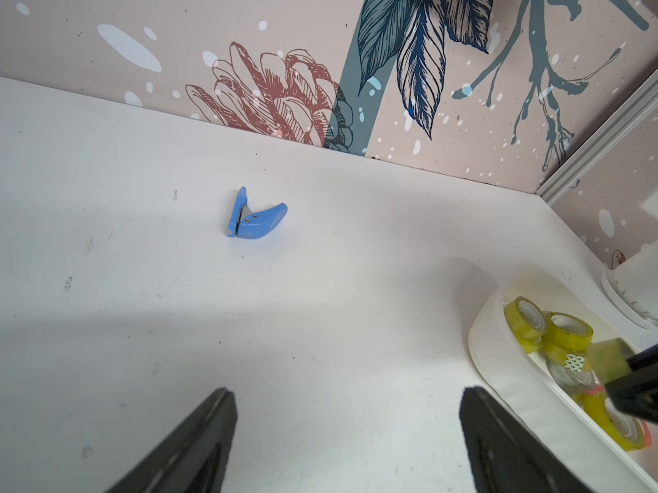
Question: What's the camera depth reading for the point at (548, 107) in mm?
Answer: 586

Question: What's the camera depth reading for the point at (522, 204) in mm?
Answer: 626

Question: What's the camera depth reading for the point at (181, 134) in mm?
Answer: 367

